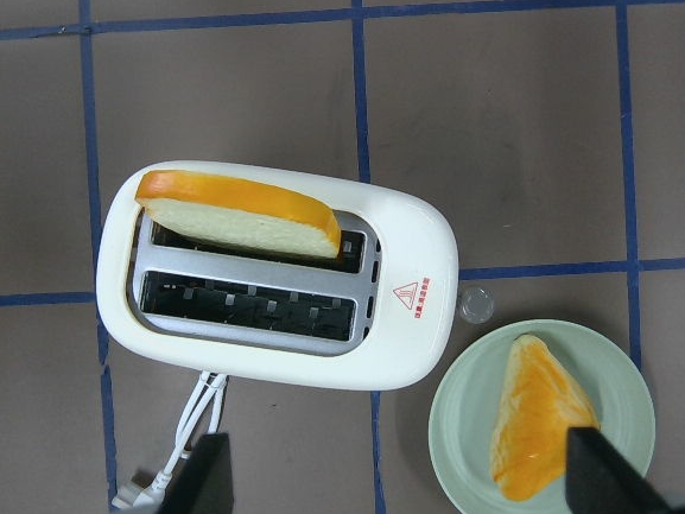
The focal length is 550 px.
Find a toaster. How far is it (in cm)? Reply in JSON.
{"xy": [357, 319], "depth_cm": 34.0}
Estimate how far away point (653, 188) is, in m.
0.501
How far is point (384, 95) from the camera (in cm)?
49.8
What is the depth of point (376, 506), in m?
0.507
